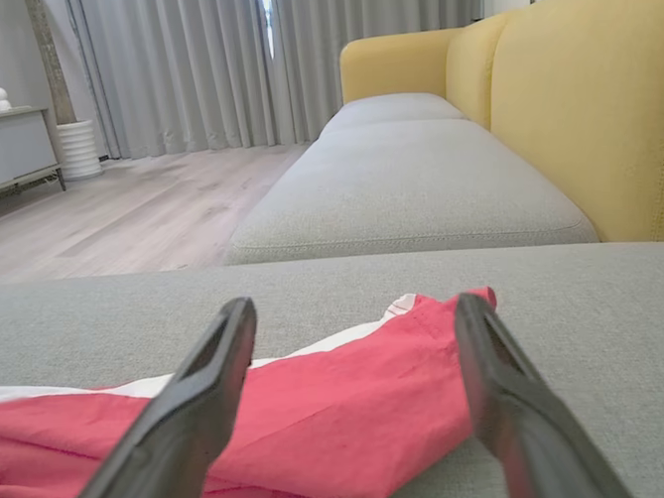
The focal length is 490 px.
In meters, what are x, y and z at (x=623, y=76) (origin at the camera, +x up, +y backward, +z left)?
(0.231, -0.650, -0.391)

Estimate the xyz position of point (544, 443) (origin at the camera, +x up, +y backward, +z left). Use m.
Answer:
(-0.029, -0.070, -0.032)

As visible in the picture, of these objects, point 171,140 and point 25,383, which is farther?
point 171,140

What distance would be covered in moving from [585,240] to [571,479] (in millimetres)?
688

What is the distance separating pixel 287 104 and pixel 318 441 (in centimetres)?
371.6

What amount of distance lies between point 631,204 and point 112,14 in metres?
3.959

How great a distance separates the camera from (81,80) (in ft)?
12.368

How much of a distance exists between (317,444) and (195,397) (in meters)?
0.149

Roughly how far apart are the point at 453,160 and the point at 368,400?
0.810 metres

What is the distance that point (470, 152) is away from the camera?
104.6 centimetres

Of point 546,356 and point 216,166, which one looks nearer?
point 546,356

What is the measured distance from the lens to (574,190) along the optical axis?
32.01 inches

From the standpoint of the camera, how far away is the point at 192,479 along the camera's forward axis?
2.95 inches

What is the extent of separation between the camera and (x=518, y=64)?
1.245 m

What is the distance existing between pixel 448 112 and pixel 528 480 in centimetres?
188.6

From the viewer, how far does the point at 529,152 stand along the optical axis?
111.2 centimetres

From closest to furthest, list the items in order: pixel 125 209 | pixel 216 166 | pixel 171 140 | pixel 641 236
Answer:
pixel 641 236, pixel 125 209, pixel 216 166, pixel 171 140

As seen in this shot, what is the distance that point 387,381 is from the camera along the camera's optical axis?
24.3 cm

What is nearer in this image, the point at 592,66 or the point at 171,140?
the point at 592,66

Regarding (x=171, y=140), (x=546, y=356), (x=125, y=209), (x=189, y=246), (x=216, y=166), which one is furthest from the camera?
(x=171, y=140)

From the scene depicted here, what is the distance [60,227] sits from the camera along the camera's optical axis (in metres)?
2.245

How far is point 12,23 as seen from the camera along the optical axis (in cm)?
314.1

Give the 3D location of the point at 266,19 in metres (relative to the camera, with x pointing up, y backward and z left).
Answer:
(1.629, -3.568, 0.462)
